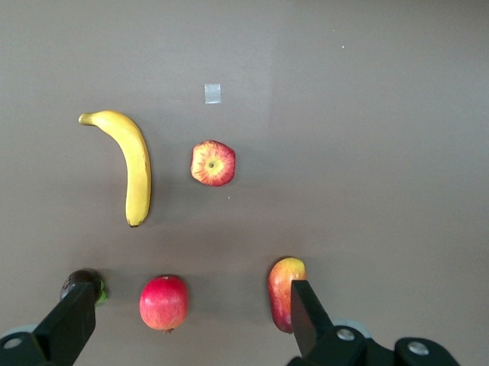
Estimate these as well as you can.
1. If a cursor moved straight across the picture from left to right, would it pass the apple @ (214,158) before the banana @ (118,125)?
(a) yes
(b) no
(b) no
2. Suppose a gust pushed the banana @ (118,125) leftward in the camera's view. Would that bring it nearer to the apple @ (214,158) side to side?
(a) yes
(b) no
(b) no
